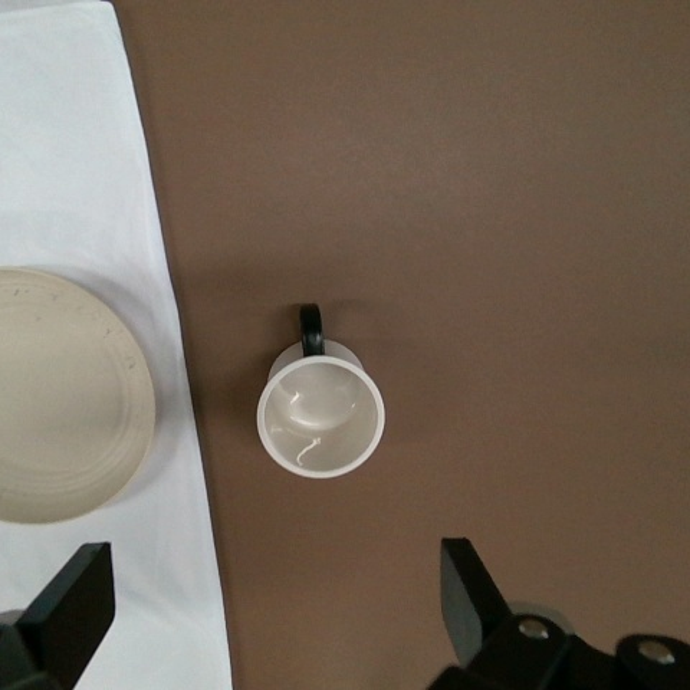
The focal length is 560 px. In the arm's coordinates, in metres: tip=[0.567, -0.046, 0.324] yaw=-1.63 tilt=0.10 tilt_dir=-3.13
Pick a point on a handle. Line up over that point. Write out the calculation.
Handle: at (312, 327)
Spot straight below the gripper: (295, 335)
Offset right in the picture ≈ 0.014 m
Offset up in the picture ≈ 0.016 m
Picture right, in the arm's axes = (cos(yaw), sin(yaw)) = (cos(-1.63), sin(-1.63)) = (-0.059, -0.998)
Picture up, in the arm's axes = (-sin(yaw), cos(yaw)) = (0.998, -0.059)
Move = offset right × picture right + offset up × picture up = 0.014 × (-0.059, -0.998) + 0.016 × (0.998, -0.059) = (0.015, -0.015) m
Goal = tip + move = (0.567, -0.046) + (0.015, -0.015) = (0.582, -0.061) m
Distance to move = √(0.015² + (-0.015)²) = 0.021 m
Already lined up (within 0.02 m)? 0.021 ≥ 0.02, so no
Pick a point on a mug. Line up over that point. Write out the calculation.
Mug: at (321, 406)
Spot straight below the gripper: (295, 335)
Offset right in the picture ≈ 0.022 m
Offset up in the picture ≈ -0.062 m
Picture right, in the arm's axes = (cos(yaw), sin(yaw)) = (cos(-1.63), sin(-1.63)) = (-0.059, -0.998)
Picture up, in the arm's axes = (-sin(yaw), cos(yaw)) = (0.998, -0.059)
Move = offset right × picture right + offset up × picture up = 0.022 × (-0.059, -0.998) + (-0.062) × (0.998, -0.059) = (-0.063, -0.018) m
Goal = tip + move = (0.567, -0.046) + (-0.063, -0.018) = (0.504, -0.064) m
Distance to move = √((-0.063)² + (-0.018)²) = 0.066 m
Already lined up (within 0.02 m)? 0.066 ≥ 0.02, so no
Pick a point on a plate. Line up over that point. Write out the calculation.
Plate: at (15, 380)
Spot straight below the gripper: (295, 335)
Offset right in the picture ≈ -0.243 m
Offset up in the picture ≈ -0.035 m
Picture right, in the arm's axes = (cos(yaw), sin(yaw)) = (cos(-1.63), sin(-1.63)) = (-0.059, -0.998)
Picture up, in the arm's axes = (-sin(yaw), cos(yaw)) = (0.998, -0.059)
Move = offset right × picture right + offset up × picture up = -0.243 × (-0.059, -0.998) + (-0.035) × (0.998, -0.059) = (-0.021, 0.245) m
Goal = tip + move = (0.567, -0.046) + (-0.021, 0.245) = (0.546, 0.199) m
Distance to move = √((-0.021)² + 0.245²) = 0.246 m
Already lined up (within 0.02 m)? 0.246 ≥ 0.02, so no
